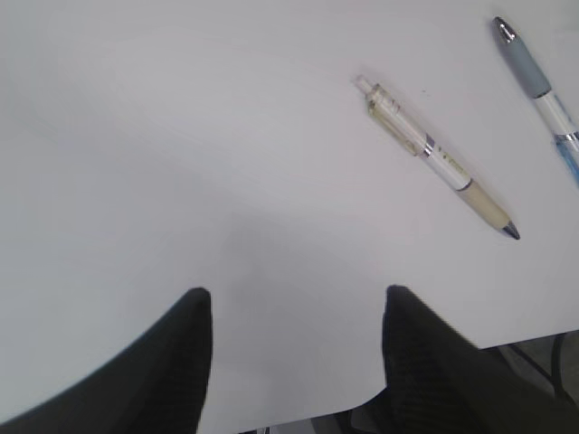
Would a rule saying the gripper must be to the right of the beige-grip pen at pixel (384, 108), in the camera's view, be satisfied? no
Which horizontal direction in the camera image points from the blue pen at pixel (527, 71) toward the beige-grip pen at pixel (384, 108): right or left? left
